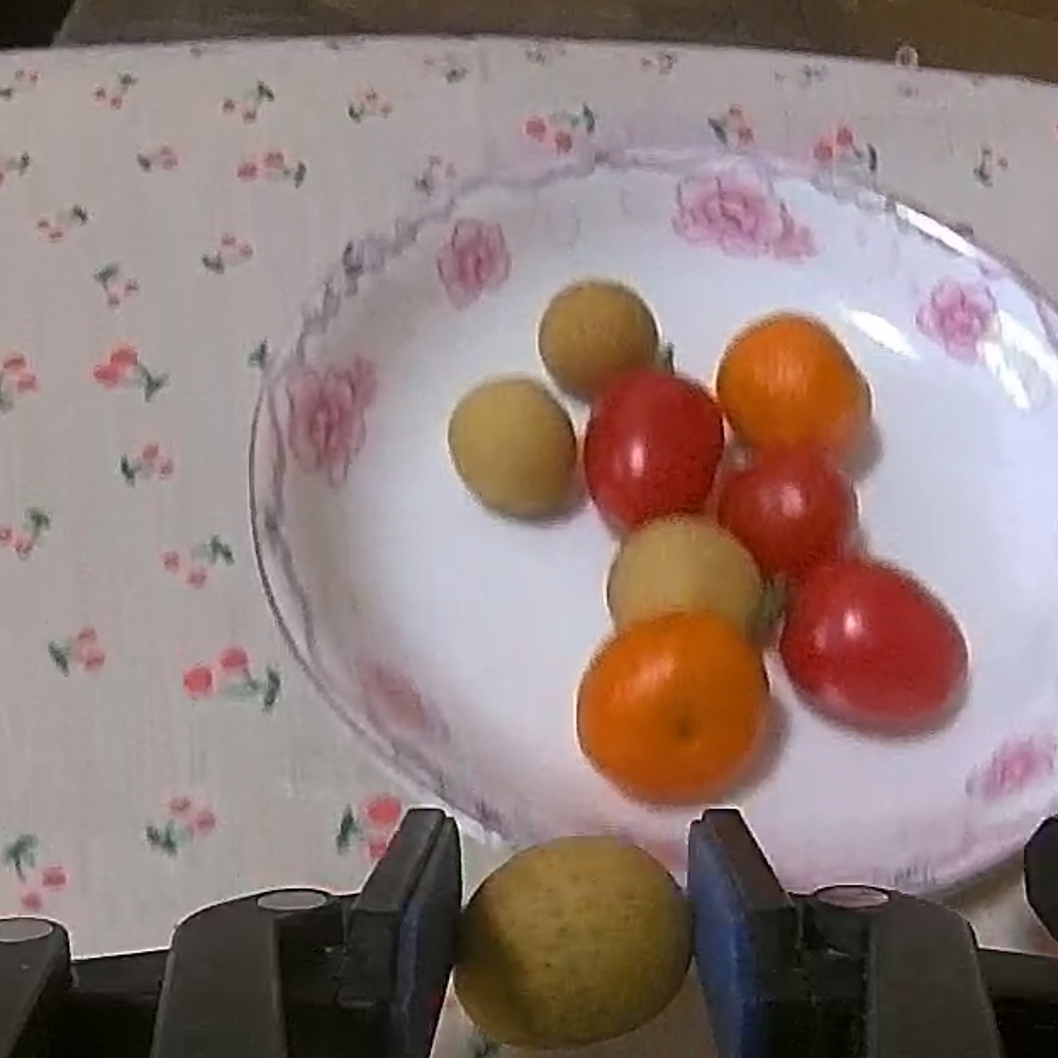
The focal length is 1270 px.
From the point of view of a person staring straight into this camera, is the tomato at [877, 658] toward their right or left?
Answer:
left
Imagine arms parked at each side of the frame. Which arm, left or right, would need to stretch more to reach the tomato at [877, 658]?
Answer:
left
